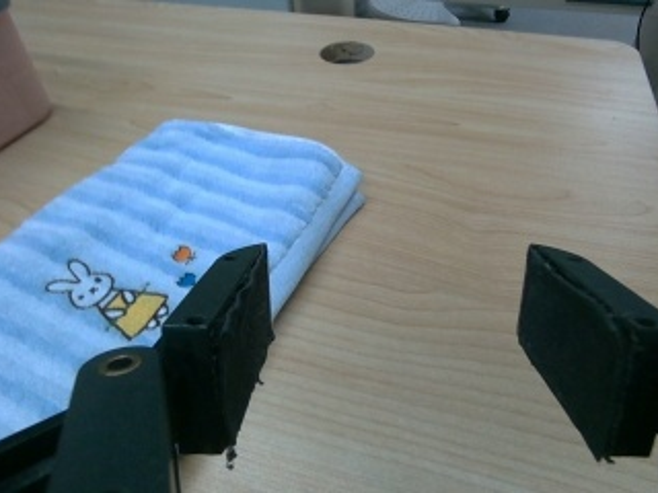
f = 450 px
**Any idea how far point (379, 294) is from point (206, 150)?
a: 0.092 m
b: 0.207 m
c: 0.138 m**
c

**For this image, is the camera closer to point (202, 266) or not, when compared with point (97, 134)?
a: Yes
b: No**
a

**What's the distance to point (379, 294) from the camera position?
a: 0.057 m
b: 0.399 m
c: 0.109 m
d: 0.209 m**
d

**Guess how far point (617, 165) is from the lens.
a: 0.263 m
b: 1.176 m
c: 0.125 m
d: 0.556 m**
a

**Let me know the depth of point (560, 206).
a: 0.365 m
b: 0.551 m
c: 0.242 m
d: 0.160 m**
c

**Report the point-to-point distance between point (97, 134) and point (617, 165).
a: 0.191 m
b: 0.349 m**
b

